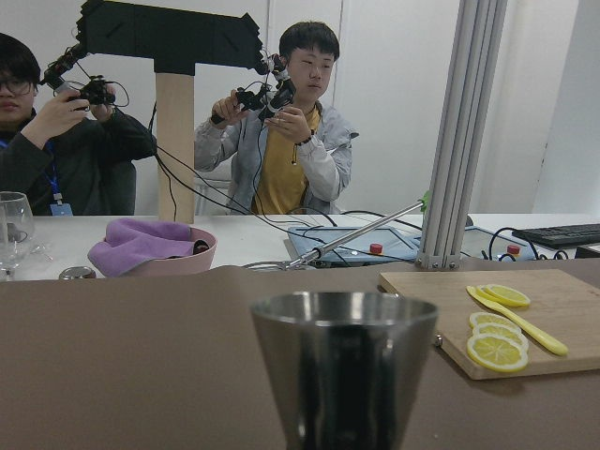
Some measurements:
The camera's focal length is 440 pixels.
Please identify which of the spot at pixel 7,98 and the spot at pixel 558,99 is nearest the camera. spot at pixel 7,98
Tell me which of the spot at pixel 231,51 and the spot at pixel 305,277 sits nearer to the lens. spot at pixel 305,277
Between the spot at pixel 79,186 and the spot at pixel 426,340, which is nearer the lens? spot at pixel 426,340
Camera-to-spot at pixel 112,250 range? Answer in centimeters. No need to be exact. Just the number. 69
